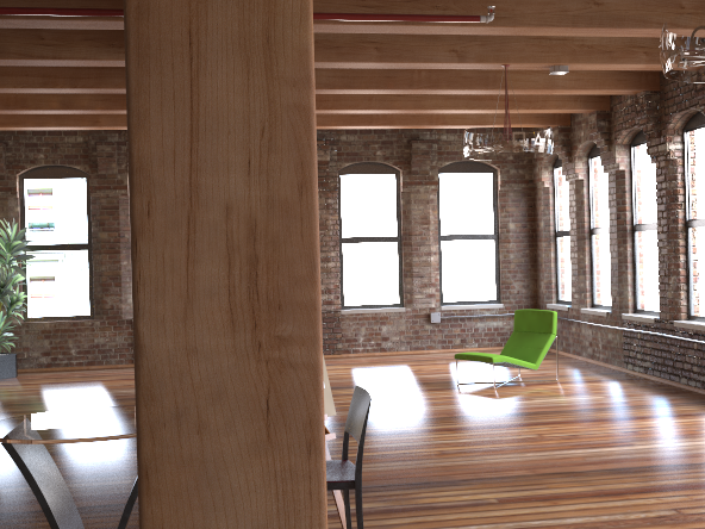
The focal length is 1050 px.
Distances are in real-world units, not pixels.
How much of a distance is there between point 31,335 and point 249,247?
13935mm

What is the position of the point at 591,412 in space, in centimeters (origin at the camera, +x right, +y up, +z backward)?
(213, -133, -930)

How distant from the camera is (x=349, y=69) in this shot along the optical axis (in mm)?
10557

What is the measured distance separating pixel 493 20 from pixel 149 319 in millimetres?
6498

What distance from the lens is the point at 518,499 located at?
20.2 ft

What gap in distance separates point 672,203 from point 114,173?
7799mm

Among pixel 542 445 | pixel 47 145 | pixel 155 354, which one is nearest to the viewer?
pixel 155 354

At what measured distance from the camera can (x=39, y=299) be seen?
1509 centimetres

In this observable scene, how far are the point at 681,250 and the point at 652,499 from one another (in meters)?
5.39

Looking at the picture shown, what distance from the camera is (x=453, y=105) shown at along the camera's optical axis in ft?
40.0

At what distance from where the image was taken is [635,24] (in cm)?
787

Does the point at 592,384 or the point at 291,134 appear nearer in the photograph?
the point at 291,134

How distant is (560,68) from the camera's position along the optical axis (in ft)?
30.7

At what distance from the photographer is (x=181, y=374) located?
167cm

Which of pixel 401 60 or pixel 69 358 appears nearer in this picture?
pixel 401 60

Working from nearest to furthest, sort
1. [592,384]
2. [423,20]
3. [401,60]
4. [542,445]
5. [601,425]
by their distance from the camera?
[423,20]
[542,445]
[601,425]
[401,60]
[592,384]

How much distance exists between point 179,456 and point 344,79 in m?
9.14

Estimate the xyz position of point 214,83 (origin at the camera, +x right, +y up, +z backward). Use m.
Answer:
(-0.21, 0.28, -1.68)

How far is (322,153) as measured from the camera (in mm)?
15161

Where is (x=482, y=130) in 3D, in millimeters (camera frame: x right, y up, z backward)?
(1126, 1157, -9045)

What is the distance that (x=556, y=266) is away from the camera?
15.3 metres

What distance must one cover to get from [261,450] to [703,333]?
30.3 feet

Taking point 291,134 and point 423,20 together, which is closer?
point 291,134
